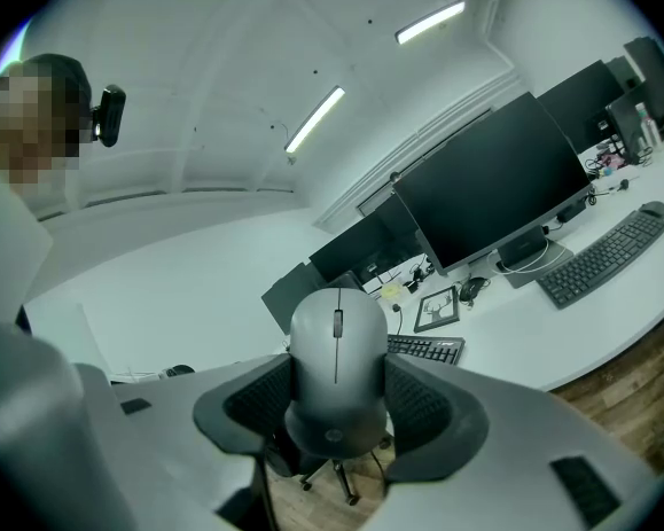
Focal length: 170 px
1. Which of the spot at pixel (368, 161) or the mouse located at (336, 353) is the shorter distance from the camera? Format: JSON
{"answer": "mouse located at (336, 353)"}
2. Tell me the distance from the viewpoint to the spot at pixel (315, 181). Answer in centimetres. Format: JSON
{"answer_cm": 373.2}
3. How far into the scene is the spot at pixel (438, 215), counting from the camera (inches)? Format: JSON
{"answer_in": 17.4}
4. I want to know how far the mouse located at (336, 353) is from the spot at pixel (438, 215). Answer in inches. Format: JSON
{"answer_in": 20.0}
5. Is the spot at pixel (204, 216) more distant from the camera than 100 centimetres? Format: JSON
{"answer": true}
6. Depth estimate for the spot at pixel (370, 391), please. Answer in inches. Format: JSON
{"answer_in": 3.2}
